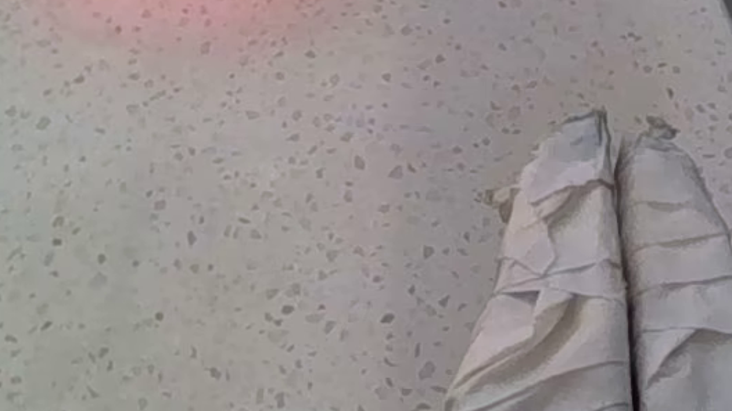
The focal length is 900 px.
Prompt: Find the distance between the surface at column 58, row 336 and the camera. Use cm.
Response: 28.7cm.

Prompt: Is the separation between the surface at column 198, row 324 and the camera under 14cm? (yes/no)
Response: No.

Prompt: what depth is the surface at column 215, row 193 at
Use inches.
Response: 11.8in.

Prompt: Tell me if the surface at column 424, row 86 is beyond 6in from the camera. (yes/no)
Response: Yes.

